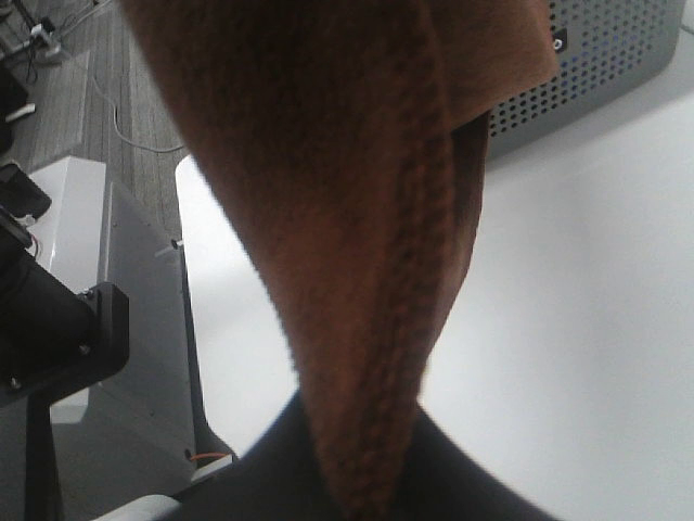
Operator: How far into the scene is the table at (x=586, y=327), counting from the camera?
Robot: Depth: 39.7cm.
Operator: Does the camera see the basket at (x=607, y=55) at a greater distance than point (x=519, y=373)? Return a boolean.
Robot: True
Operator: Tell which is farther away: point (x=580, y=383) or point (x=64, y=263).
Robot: The more distant is point (x=64, y=263).
